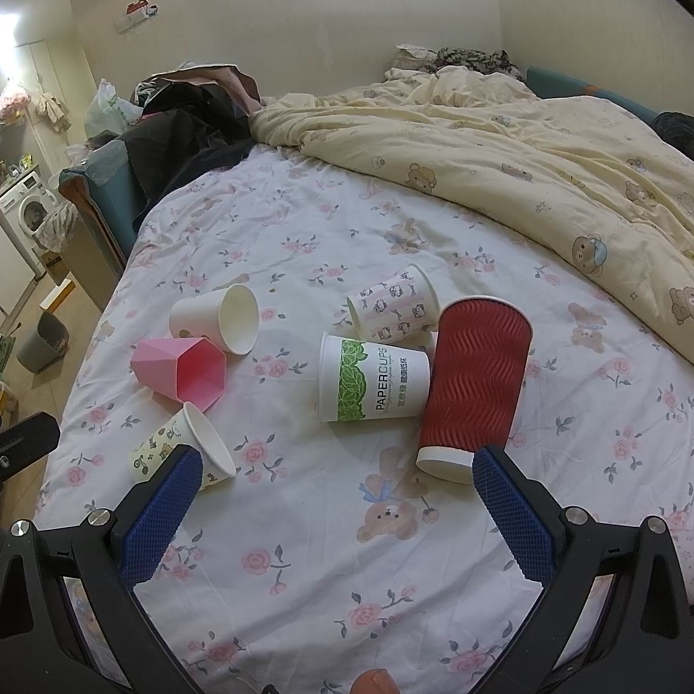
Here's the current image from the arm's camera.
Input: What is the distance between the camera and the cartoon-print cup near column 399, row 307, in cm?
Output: 28.2
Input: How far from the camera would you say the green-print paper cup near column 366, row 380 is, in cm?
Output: 23.6
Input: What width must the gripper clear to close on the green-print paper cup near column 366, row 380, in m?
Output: 0.057
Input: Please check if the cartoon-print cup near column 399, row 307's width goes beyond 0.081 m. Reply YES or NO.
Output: NO
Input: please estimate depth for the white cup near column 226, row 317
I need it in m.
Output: 0.305
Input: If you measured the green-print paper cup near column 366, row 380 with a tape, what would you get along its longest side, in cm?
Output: 8.2
